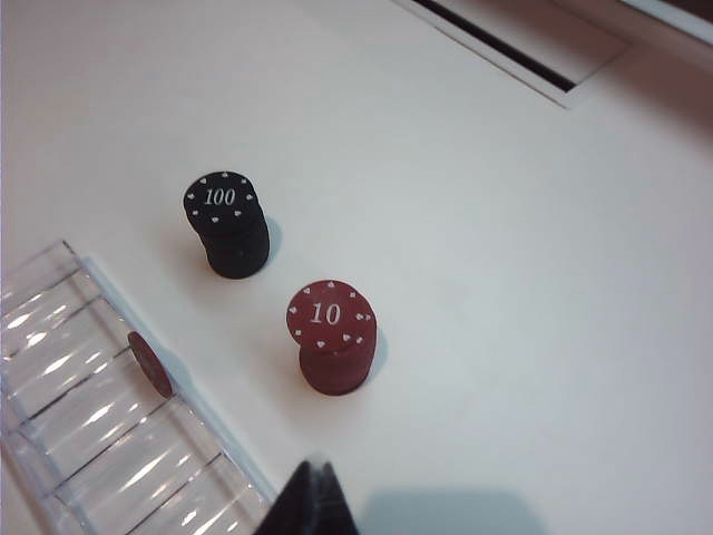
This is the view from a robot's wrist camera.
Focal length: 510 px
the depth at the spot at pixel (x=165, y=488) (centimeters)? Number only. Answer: 24.9
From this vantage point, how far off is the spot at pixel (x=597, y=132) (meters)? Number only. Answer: 0.377
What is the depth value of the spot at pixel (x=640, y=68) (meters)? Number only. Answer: 0.415
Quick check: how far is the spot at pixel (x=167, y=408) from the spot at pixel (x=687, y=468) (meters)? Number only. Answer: 0.267
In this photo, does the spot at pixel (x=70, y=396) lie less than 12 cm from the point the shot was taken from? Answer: No
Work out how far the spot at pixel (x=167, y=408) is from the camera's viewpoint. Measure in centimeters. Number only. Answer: 27.1
